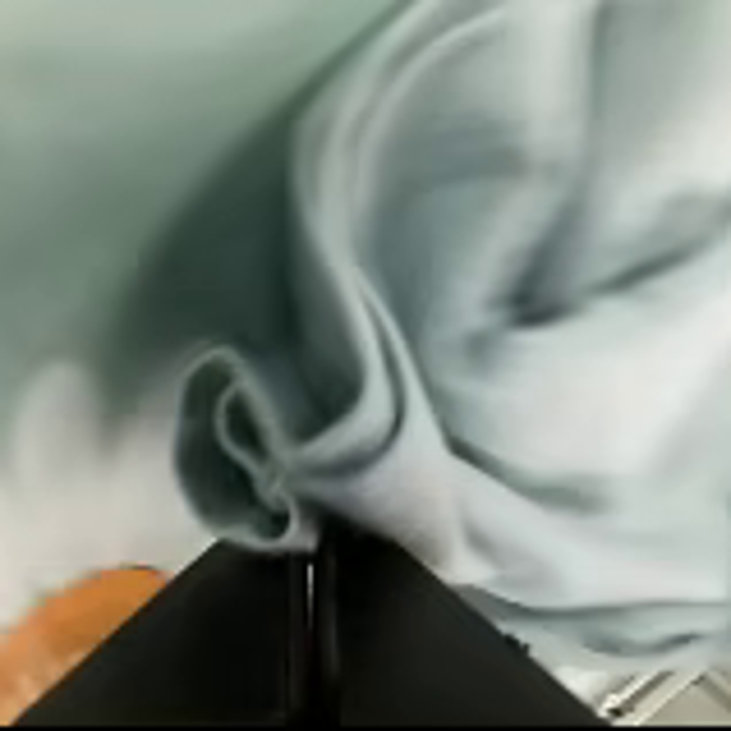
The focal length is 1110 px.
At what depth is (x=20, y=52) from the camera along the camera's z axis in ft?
0.38

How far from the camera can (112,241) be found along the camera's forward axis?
0.449 feet

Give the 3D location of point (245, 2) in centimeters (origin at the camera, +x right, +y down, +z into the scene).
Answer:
(-1.4, -4.2, 12.7)

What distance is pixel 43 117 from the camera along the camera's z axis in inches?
4.80

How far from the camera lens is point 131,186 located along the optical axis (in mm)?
133

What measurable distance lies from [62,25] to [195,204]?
0.03m

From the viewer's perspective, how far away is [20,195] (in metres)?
0.13

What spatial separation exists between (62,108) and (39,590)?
0.08 m

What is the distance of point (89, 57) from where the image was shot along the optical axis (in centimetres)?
12.1

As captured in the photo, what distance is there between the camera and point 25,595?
0.541ft

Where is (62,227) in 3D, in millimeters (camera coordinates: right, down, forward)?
(-37, -17, 132)

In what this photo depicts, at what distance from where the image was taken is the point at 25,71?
11.7cm

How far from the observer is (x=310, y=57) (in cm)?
13.5

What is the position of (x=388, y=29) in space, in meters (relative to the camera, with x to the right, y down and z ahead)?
(0.003, -0.042, 0.138)
